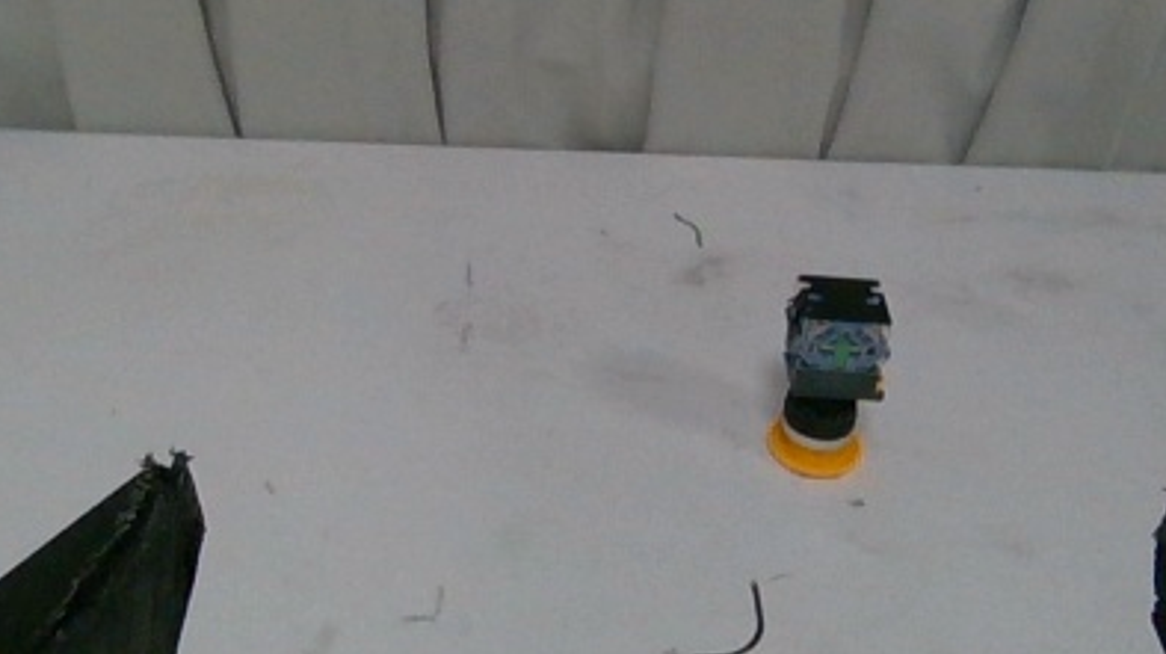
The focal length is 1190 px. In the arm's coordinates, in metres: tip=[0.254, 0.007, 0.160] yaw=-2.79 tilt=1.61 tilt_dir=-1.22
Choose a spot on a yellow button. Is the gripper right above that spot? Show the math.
Yellow button: at (827, 374)
Going straight down, the gripper lands: below the image
Offset right in the image ≈ 0.104 m
Offset up in the image ≈ 0.294 m
Image right, in the arm's axes = (cos(yaw), sin(yaw)) = (cos(-2.79), sin(-2.79)) = (-0.939, -0.344)
Image up, in the arm's axes = (-sin(yaw), cos(yaw)) = (0.344, -0.939)
Move = offset right × image right + offset up × image up = 0.104 × (-0.939, -0.344) + 0.294 × (0.344, -0.939) = (0.003, -0.312) m
Target = tip + move = (0.254, 0.007) + (0.003, -0.312) = (0.257, -0.305) m
Distance to move = √(0.003² + (-0.312)²) = 0.312 m
Lined up (within 0.02 m)? 0.312 ≥ 0.02, so no
